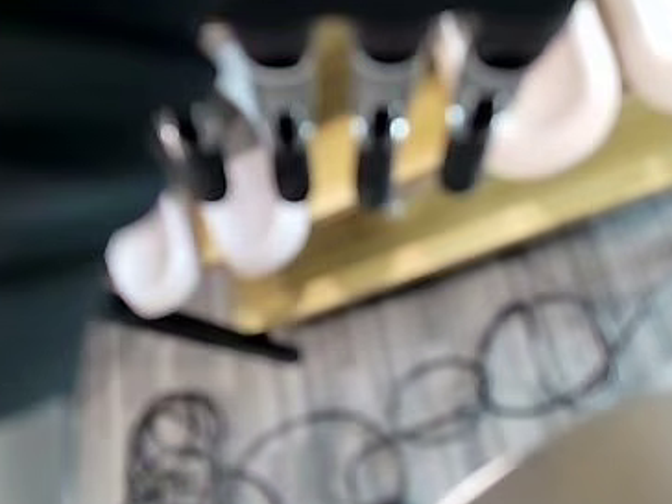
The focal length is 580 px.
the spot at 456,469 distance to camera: 61.7cm
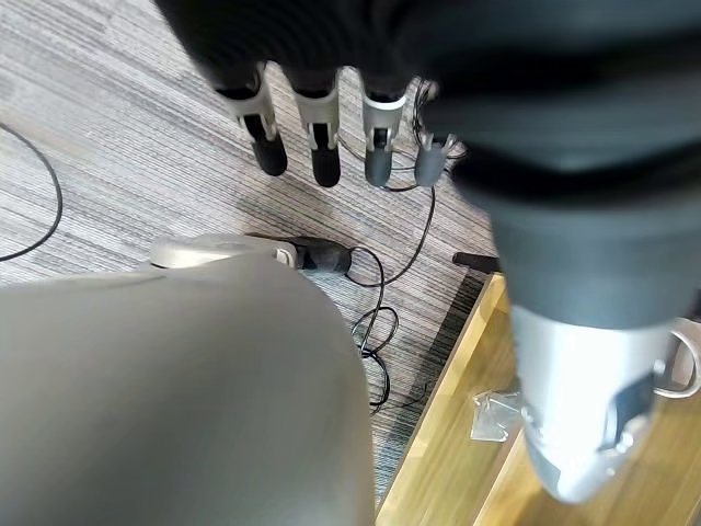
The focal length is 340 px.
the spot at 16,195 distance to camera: 47.8cm
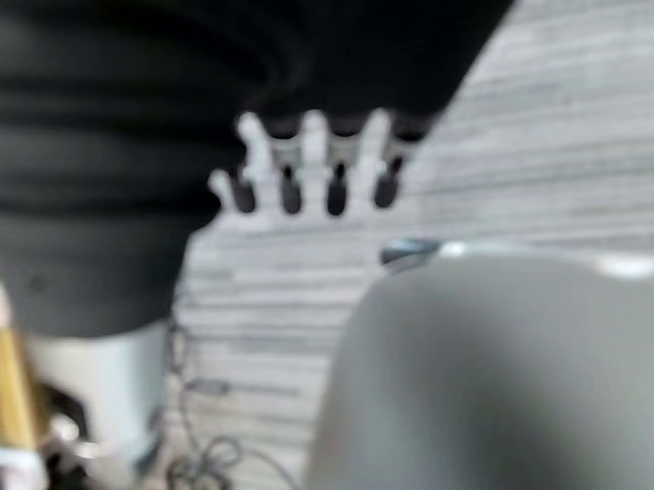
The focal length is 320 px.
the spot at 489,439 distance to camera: 12.8cm
